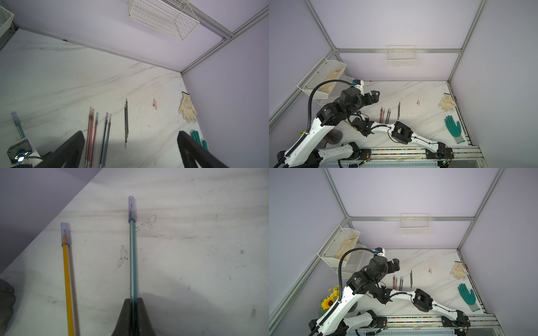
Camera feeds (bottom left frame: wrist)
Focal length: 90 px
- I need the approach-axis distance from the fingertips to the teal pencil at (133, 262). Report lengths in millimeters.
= 35
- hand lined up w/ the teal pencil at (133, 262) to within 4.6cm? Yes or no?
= yes
